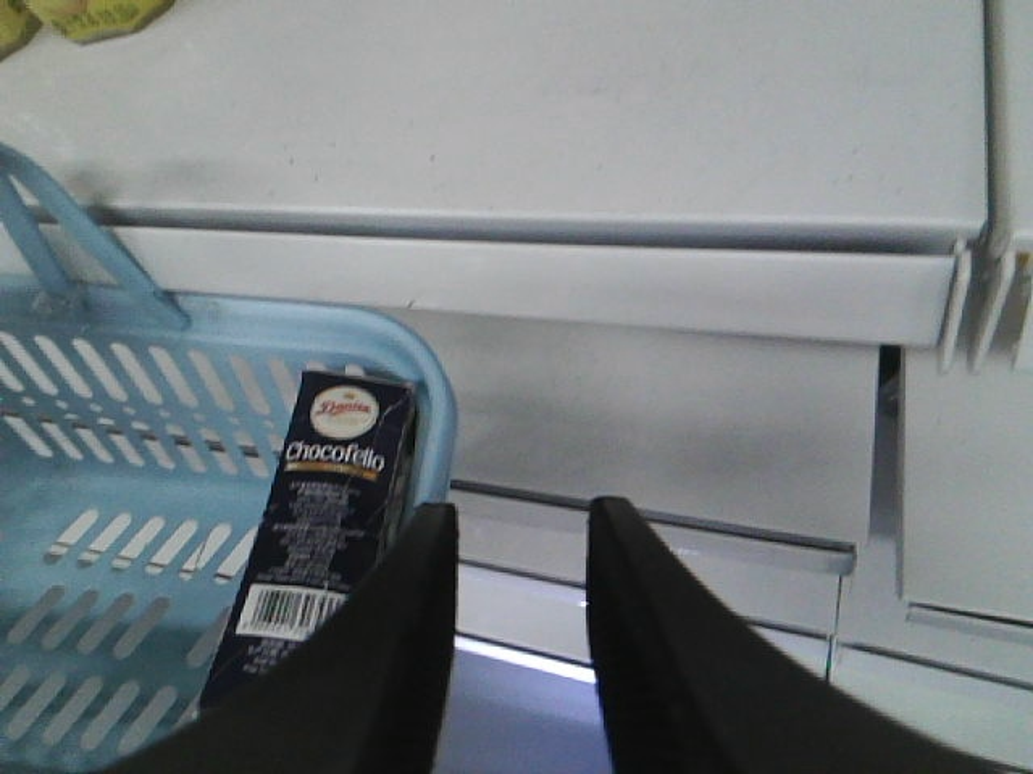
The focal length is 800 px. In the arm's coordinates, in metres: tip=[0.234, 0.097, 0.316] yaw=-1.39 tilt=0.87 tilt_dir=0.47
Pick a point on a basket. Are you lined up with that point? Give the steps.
Basket: pixel (149, 399)
Where the gripper would land if it went straight down: (600, 617)
Gap right in the picture ~ -0.217 m
Gap up in the picture ~ 0.113 m
Picture right, in the arm's axes = (cos(yaw), sin(yaw)) = (cos(-1.39), sin(-1.39)) = (0.180, -0.984)
Picture up, in the arm's axes = (-sin(yaw), cos(yaw)) = (0.984, 0.180)
Move = gap right * picture right + gap up * picture up = -0.217 * (0.180, -0.984) + 0.113 * (0.984, 0.180) = (0.072, 0.234) m
New position = tip + move = (0.234, 0.097) + (0.072, 0.234) = (0.306, 0.331) m
Length of the move = sqrt(0.072**2 + 0.234**2) = 0.245 m
Lined up (within 0.02 m)? 0.245 >= 0.02, so no
